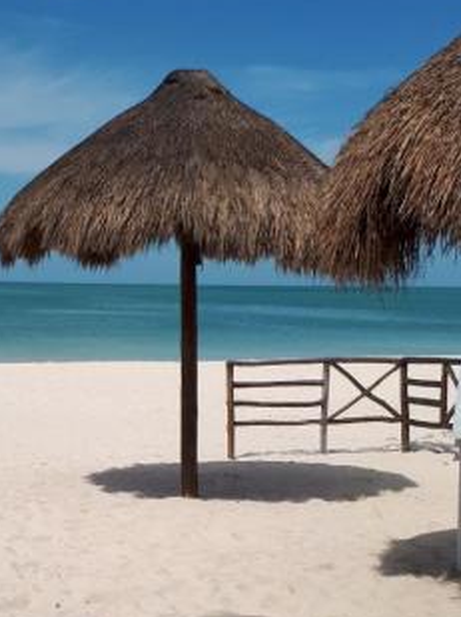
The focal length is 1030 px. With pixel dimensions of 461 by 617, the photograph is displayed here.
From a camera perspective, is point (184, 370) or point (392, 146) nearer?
point (392, 146)

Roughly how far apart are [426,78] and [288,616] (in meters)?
2.61

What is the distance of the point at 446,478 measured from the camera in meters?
9.10

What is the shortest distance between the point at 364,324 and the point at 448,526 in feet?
175

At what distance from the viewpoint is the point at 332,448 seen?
36.6 feet

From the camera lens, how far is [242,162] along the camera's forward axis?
26.4ft

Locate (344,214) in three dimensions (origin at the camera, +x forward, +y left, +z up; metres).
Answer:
(5.21, -0.54, 0.44)

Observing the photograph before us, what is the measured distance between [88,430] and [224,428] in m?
1.90

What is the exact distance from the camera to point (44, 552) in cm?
607

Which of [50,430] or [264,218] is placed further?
[50,430]

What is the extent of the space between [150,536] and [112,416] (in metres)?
7.23

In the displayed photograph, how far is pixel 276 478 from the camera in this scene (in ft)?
29.6

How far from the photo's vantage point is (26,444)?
10.9 metres

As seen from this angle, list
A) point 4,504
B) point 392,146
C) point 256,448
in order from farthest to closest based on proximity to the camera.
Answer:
point 256,448, point 4,504, point 392,146

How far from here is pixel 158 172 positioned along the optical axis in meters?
7.83

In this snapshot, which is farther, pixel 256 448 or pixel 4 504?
pixel 256 448

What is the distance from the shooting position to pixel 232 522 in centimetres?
709

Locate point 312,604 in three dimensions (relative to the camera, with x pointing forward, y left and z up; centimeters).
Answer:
(506, -42, -148)

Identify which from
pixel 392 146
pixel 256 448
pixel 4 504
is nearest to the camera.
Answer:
pixel 392 146

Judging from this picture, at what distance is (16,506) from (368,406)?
8.88 metres

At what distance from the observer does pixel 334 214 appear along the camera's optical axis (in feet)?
17.3

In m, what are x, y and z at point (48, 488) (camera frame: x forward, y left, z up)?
(8.31, 1.50, -1.47)

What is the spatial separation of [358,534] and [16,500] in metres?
2.66
